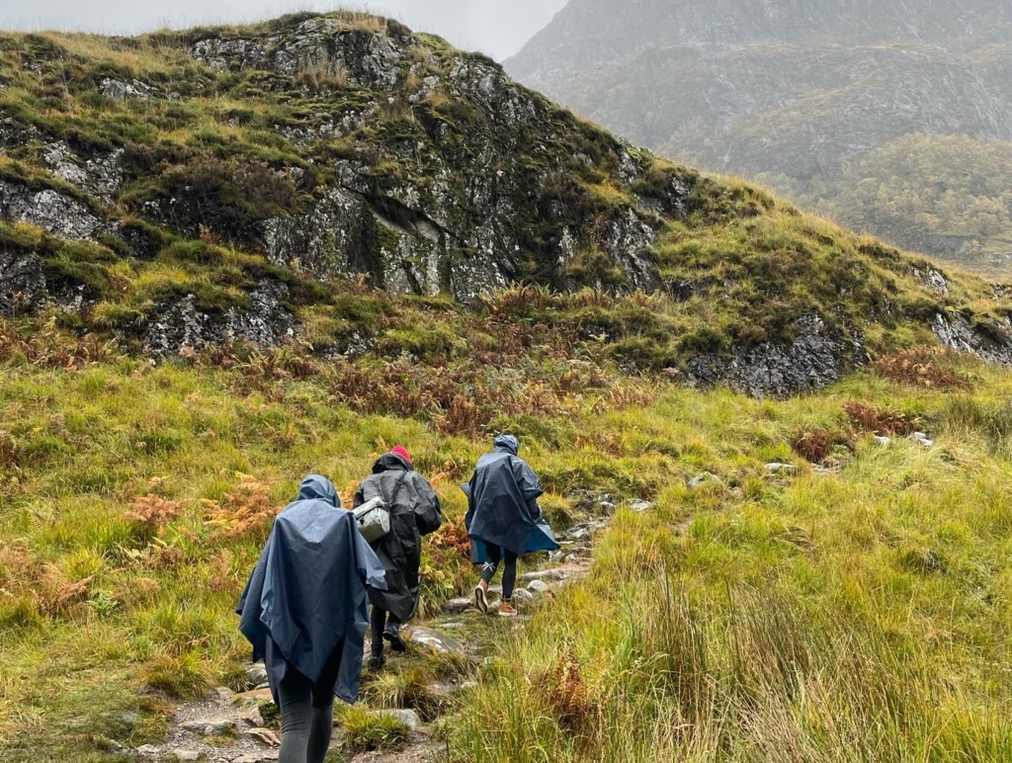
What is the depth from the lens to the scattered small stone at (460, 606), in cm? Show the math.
Edges: (442, 608), (473, 602)
Real span parallel to the image plane ≈ 33.6 cm
Span in the image = √((473 − 442)² + (608 − 602)²) = 32 px
Focal length ≈ 600 px
Depth = focal length × real span / span in the image = 600 × 33.6 / 32 = 630.0 cm
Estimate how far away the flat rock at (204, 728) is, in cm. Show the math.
Edges: (180, 728), (235, 726)
Real span parallel to the image plane ≈ 36.6 cm
Span in the image = √((235 − 180)² + (728 − 726)²) = 55 px
Depth = focal length × real span / span in the image = 600 × 36.6 / 55 = 399.3 cm
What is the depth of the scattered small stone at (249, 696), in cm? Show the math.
Edges: (230, 701), (272, 697)
Real span parallel to the image plane ≈ 31.3 cm
Span in the image = √((272 − 230)² + (701 − 697)²) = 42 px
Depth = focal length × real span / span in the image = 600 × 31.3 / 42 = 447.1 cm
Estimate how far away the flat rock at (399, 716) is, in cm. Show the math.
Edges: (376, 710), (417, 729)
Real span parallel to the image plane ≈ 31.4 cm
Span in the image = √((417 − 376)² + (729 − 710)²) = 45 px
Depth = focal length × real span / span in the image = 600 × 31.4 / 45 = 418.7 cm
